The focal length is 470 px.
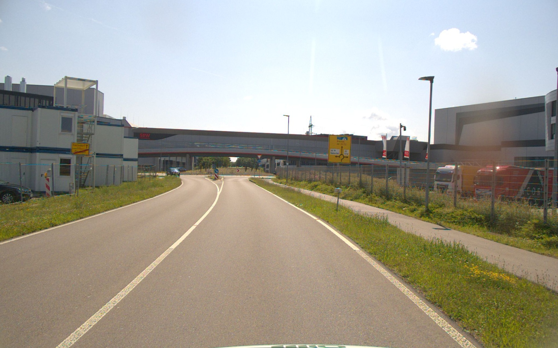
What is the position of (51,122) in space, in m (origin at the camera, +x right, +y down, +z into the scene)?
(-15.62, -3.14, 31.51)

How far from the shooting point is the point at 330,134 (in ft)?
132

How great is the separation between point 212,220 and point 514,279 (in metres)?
9.65

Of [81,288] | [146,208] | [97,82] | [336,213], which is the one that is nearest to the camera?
[81,288]

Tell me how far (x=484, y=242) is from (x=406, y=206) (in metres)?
8.34

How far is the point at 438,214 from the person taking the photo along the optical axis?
17518 millimetres

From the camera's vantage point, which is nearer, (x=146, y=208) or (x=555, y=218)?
(x=555, y=218)

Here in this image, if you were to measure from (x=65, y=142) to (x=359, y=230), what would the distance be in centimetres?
2652

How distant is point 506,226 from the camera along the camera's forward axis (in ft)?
46.5

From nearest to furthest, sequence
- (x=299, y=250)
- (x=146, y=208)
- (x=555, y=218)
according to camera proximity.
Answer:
1. (x=299, y=250)
2. (x=555, y=218)
3. (x=146, y=208)

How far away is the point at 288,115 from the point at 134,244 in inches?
1891

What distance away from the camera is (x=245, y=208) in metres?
18.8

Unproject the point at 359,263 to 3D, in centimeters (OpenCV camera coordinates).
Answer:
(127, 147, 783)

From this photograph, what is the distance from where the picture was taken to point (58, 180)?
104ft

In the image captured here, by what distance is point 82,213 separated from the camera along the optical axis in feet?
50.2

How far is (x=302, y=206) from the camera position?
19857 millimetres

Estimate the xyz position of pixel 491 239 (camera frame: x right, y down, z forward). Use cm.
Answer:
(546, 171, 1234)

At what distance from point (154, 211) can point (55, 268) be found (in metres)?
10.1

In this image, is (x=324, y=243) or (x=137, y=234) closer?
(x=324, y=243)

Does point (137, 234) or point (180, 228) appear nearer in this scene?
point (137, 234)

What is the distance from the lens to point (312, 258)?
27.2 feet

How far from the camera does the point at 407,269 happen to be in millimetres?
7138

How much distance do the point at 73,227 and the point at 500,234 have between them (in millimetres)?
11572
